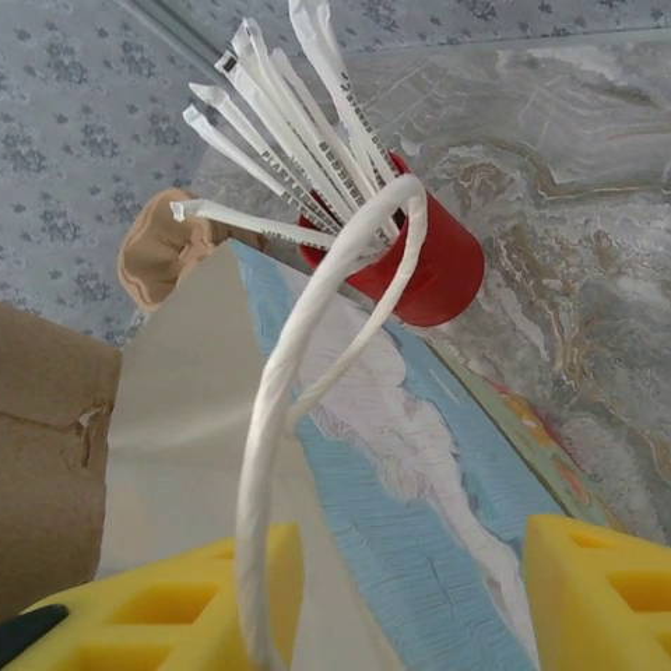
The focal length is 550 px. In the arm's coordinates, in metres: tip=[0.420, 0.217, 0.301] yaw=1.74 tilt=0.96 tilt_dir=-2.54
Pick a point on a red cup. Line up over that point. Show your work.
Red cup: at (442, 287)
Spot straight below the gripper: (660, 553)
Offset right in the picture ≈ -0.109 m
Offset up in the picture ≈ 0.183 m
Picture right, in the arm's axes = (cos(yaw), sin(yaw)) = (cos(1.74), sin(1.74)) = (-0.168, 0.986)
Picture up, in the arm's axes = (-sin(yaw), cos(yaw)) = (-0.986, -0.168)
Move = offset right · picture right + offset up · picture up = -0.109 · (-0.168, 0.986) + 0.183 · (-0.986, -0.168) = (-0.162, -0.138) m
Goal = tip + move = (0.420, 0.217) + (-0.162, -0.138) = (0.258, 0.079) m
Distance to move = √((-0.162)² + (-0.138)²) = 0.213 m
Lined up before the move (within 0.02 m)? 0.213 ≥ 0.02, so no
